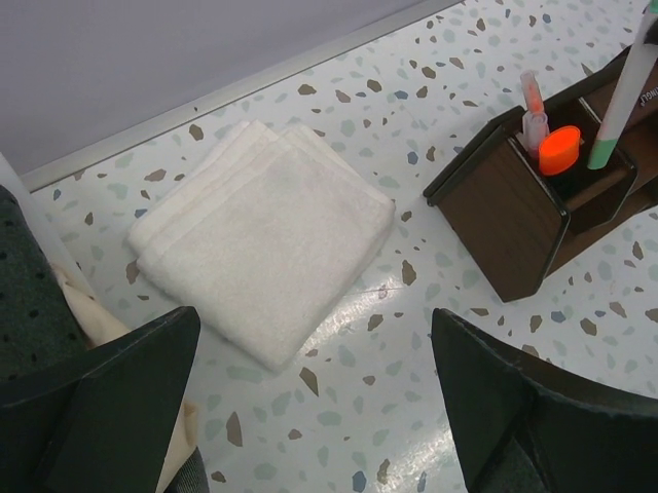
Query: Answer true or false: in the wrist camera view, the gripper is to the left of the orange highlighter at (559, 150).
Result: True.
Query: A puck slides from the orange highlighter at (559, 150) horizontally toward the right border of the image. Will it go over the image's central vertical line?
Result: No.
